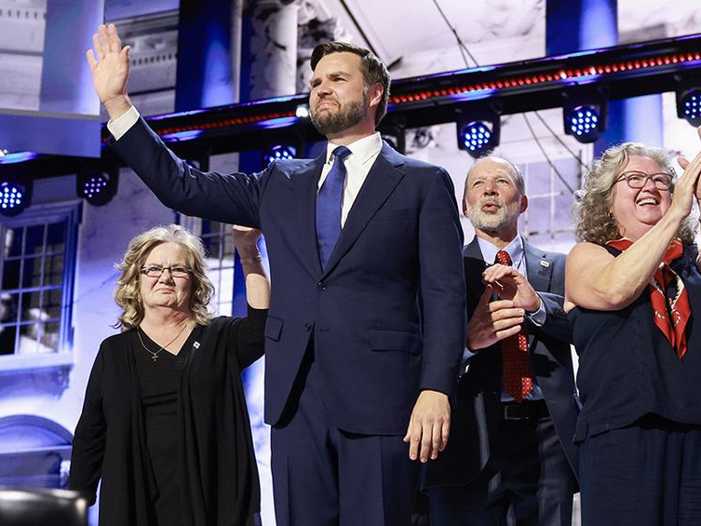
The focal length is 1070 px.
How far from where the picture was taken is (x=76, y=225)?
661 cm

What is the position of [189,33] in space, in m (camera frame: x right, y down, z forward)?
(-0.98, -1.39, 6.50)

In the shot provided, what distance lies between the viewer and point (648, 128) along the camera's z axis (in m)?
5.46

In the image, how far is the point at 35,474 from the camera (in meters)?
6.30

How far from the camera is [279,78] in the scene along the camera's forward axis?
247 inches

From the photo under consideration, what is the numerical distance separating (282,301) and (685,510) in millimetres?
956

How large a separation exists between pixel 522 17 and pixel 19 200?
313 cm

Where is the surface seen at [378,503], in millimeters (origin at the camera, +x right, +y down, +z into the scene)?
(57, 492, 2203)

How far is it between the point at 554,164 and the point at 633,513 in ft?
11.7

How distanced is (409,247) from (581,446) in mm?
607

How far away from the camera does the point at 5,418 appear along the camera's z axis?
6500 mm

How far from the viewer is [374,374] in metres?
2.28

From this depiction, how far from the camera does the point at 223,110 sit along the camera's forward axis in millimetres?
5917

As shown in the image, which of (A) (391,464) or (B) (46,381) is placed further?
(B) (46,381)

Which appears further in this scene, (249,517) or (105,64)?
(249,517)

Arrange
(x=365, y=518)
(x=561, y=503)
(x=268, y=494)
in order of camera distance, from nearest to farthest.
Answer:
(x=365, y=518) < (x=561, y=503) < (x=268, y=494)

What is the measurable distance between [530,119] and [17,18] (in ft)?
9.24

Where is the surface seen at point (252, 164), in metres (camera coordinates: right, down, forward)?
(-0.56, -0.57, 6.19)

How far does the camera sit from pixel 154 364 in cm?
326

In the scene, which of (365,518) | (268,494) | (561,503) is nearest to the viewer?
(365,518)

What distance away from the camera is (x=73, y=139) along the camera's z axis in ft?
19.4

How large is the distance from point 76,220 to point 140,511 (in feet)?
12.6
